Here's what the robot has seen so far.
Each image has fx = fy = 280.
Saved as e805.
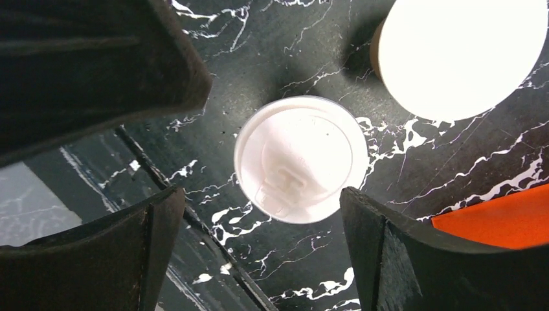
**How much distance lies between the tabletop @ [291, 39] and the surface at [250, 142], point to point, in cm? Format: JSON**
{"result_cm": 13}

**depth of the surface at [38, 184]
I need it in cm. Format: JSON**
{"result_cm": 33}

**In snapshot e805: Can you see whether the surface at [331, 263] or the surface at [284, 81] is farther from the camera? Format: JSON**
{"result": "surface at [331, 263]"}

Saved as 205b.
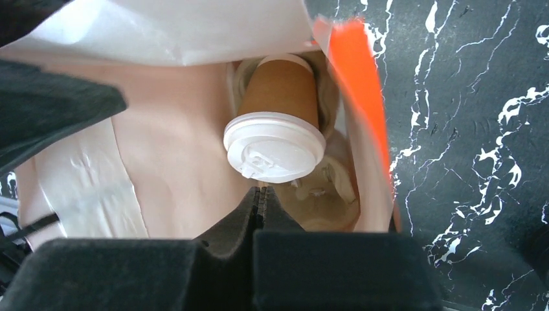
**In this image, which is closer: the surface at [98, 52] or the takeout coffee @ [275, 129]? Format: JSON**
{"result": "surface at [98, 52]"}

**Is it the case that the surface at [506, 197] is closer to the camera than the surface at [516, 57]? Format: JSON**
{"result": false}

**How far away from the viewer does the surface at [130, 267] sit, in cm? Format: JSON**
{"result_cm": 3}

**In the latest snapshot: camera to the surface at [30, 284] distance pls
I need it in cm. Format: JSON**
{"result_cm": 3}

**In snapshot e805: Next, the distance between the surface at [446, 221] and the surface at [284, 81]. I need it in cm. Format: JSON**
{"result_cm": 21}

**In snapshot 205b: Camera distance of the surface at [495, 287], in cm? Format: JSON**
{"result_cm": 36}

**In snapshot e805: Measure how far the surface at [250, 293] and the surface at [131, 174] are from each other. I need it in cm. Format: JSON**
{"result_cm": 21}

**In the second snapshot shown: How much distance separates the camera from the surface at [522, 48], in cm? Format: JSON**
{"result_cm": 27}

